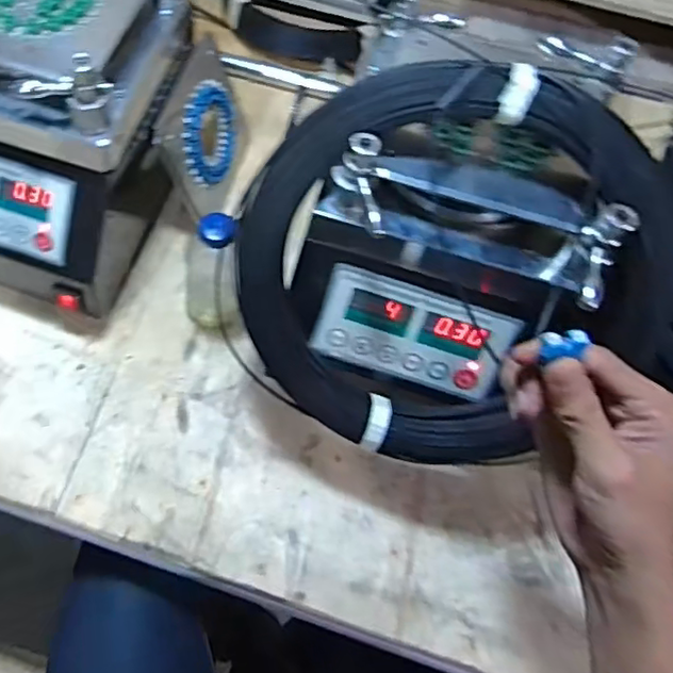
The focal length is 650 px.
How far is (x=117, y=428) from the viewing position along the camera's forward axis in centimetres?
63.1

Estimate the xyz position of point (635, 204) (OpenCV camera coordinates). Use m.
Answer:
(0.191, -0.092, 0.464)

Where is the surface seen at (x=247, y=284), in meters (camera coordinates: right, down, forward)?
(-0.077, -0.045, 0.529)

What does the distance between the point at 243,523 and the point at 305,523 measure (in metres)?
0.06

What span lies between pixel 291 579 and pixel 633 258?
39.1 centimetres

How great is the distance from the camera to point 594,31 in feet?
3.41

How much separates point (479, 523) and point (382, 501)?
0.315ft

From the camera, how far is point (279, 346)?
0.55 metres

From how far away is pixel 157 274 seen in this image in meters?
0.71

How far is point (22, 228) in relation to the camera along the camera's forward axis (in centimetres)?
55.3

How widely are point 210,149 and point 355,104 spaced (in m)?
0.30

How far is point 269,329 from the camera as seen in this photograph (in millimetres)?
545

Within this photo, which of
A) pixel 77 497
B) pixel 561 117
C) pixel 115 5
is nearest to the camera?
pixel 561 117

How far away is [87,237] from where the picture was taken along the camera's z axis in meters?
0.55

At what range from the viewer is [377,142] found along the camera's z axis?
1.471 ft

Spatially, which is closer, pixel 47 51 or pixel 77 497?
pixel 47 51

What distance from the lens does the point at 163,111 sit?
0.61m

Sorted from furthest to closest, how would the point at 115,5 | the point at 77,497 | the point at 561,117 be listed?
the point at 77,497
the point at 115,5
the point at 561,117

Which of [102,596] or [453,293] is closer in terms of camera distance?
[453,293]

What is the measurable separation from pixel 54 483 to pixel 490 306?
0.43 meters

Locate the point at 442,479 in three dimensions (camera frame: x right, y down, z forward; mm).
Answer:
(94, 134, 700)

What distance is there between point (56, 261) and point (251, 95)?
16.63 inches

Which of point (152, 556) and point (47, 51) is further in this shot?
point (152, 556)
